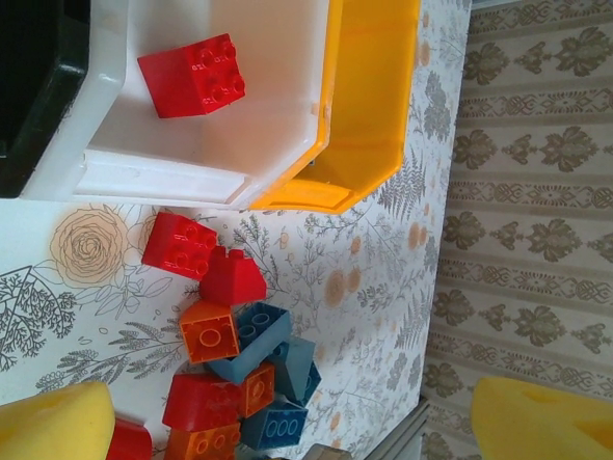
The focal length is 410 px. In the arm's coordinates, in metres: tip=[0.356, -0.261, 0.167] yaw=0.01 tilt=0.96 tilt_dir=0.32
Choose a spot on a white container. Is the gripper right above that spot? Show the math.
White container: at (157, 177)
Going straight down, the gripper lands at: (22, 291)
Error right in the image ~ 0.046 m
Error up in the image ~ 0.050 m
Image right, in the arm's axes = (cos(yaw), sin(yaw)) = (cos(0.01), sin(0.01)) = (1.000, 0.010)
Image up, in the arm's axes = (-sin(yaw), cos(yaw)) = (-0.010, 1.000)
Move = error right * image right + error up * image up = 0.046 * (1.000, 0.010) + 0.050 * (-0.010, 1.000) = (0.045, 0.050) m
New position = tip + move = (0.356, -0.261) + (0.045, 0.050) = (0.401, -0.211) m
Distance to move = sqrt(0.045**2 + 0.050**2) = 0.067 m
Lined up (within 0.02 m)? 0.067 >= 0.02, so no
